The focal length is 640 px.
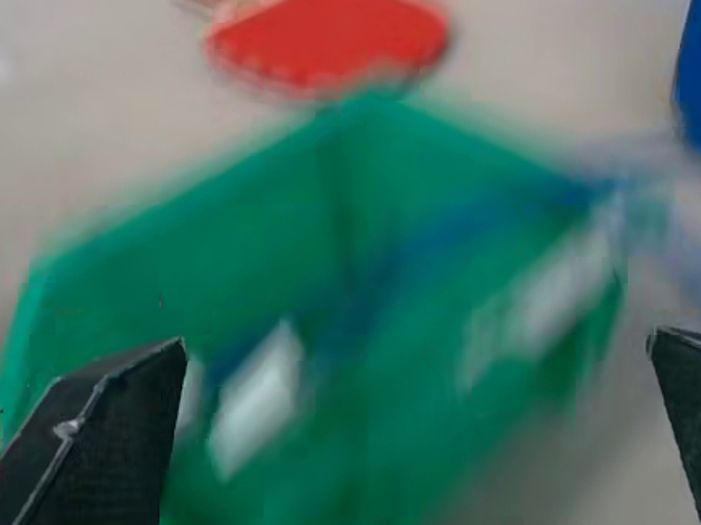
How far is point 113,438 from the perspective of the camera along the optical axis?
0.241ft

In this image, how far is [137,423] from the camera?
8.0 centimetres

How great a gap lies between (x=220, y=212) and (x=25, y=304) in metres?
0.061

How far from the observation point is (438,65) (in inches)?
16.98

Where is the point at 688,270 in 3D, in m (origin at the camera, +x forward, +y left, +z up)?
(0.268, -0.142, -0.004)

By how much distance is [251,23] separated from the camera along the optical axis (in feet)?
1.542

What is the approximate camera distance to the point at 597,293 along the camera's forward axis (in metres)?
0.179

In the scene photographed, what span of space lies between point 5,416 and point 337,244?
0.115 metres

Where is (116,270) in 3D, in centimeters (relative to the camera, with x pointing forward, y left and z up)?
(18.4, 6.7, -0.2)

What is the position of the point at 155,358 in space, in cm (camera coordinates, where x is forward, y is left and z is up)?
(8.8, 2.7, -1.3)

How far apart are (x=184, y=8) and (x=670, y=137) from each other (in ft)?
1.294

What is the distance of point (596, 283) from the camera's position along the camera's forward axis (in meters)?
0.178

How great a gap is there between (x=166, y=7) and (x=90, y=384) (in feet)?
1.766

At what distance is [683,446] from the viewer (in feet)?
0.297

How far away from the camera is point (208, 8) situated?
1.750 feet

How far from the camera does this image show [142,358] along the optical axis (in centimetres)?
8.5

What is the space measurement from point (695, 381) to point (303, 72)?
37.2cm
